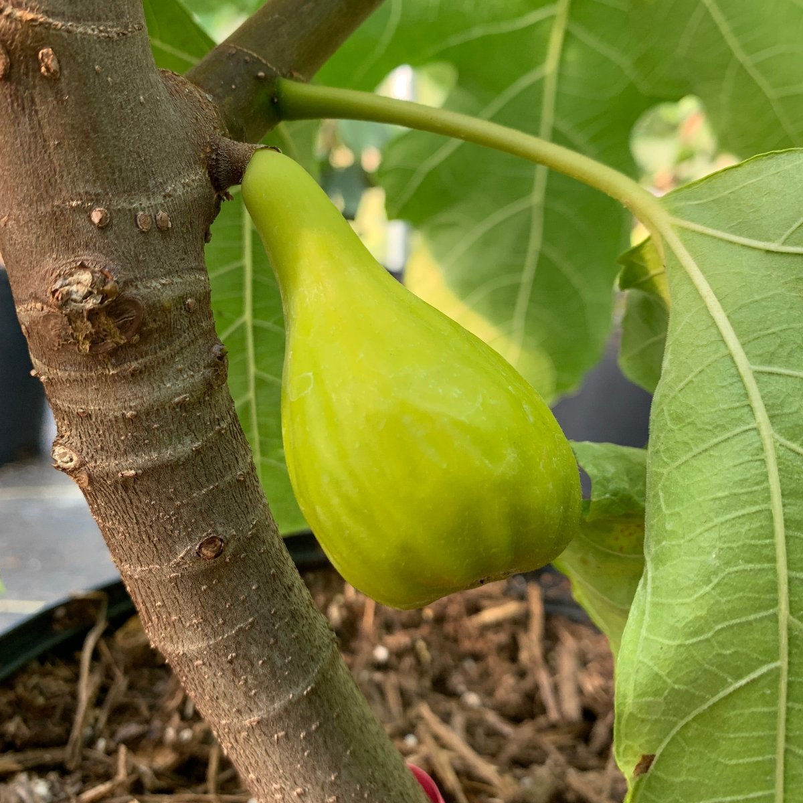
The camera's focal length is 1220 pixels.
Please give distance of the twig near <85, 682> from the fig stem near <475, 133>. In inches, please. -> 7.6in
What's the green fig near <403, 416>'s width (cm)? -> 3.5cm
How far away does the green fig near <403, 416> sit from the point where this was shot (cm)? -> 17.1cm
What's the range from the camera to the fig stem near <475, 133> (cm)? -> 20.8cm
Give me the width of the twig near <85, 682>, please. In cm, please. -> 0.5cm
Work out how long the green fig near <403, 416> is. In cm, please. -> 7.0cm
